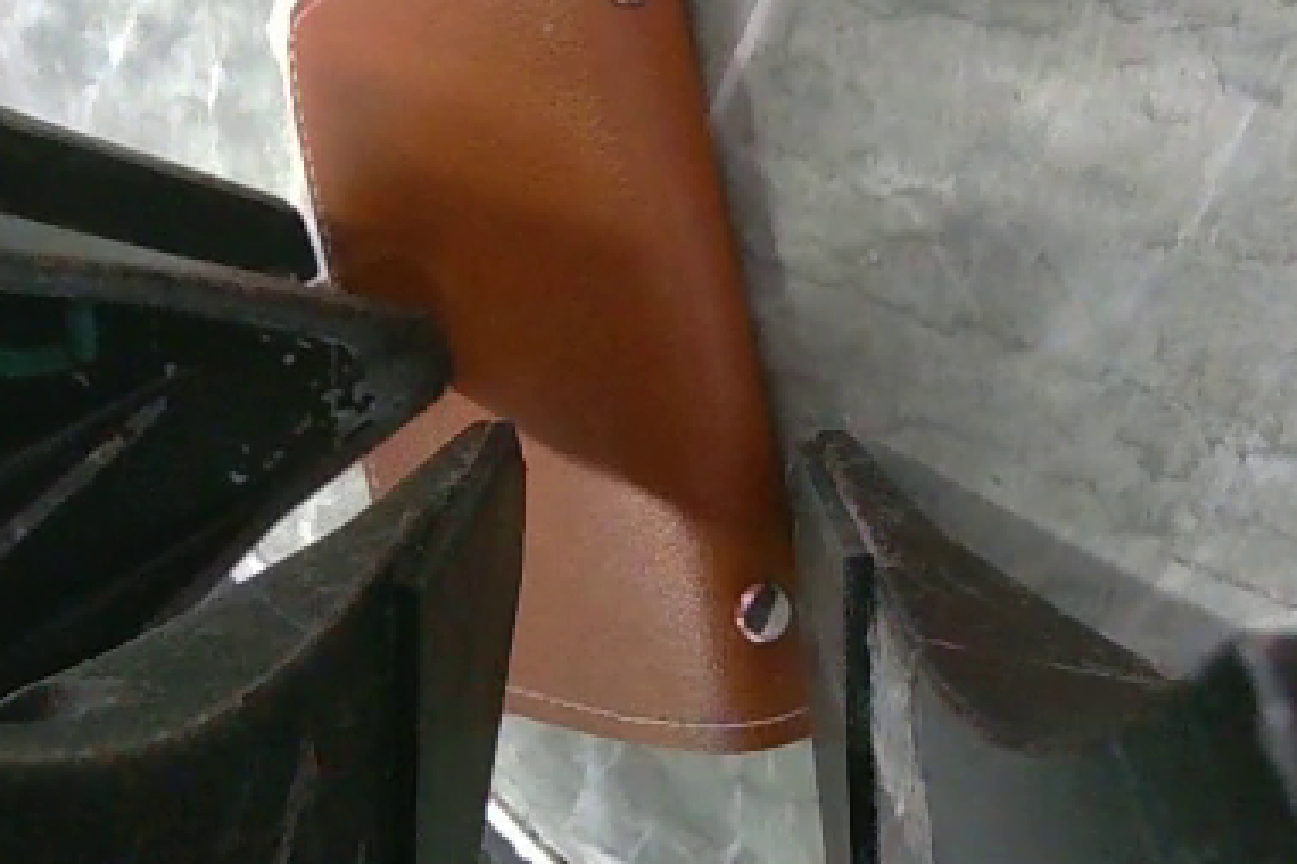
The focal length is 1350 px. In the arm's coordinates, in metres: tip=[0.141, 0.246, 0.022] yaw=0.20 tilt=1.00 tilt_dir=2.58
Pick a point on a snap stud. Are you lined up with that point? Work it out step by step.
Snap stud: at (762, 612)
Spot straight below the gripper: (706, 435)
Gap right in the image ≈ 0.006 m
Gap up in the image ≈ -0.021 m
Image right, in the arm's axes = (cos(yaw), sin(yaw)) = (cos(0.20), sin(0.20)) = (0.980, 0.199)
Image up, in the arm's axes = (-sin(yaw), cos(yaw)) = (-0.199, 0.980)
Move = gap right × image right + gap up × image up = 0.006 × (0.980, 0.199) + (-0.021) × (-0.199, 0.980) = (0.010, -0.019) m
Goal = tip + move = (0.141, 0.246) + (0.010, -0.019) = (0.151, 0.227) m
Distance to move = √(0.010² + (-0.019)²) = 0.021 m
Lined up (within 0.02 m)? 0.021 ≥ 0.02, so no
